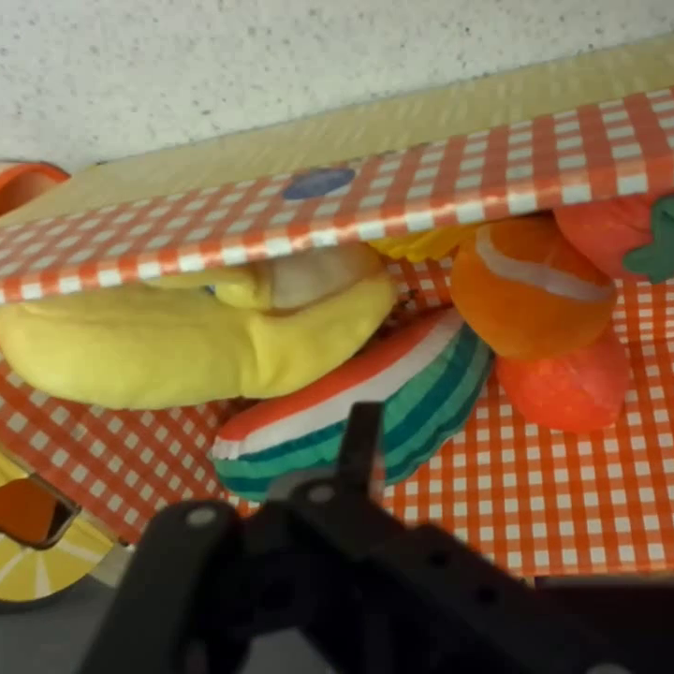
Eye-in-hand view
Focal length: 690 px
- Planning a pinch grasp on the orange-slice plush @ <535, 298>: how wide is it? Use centimetres.
= 5.2
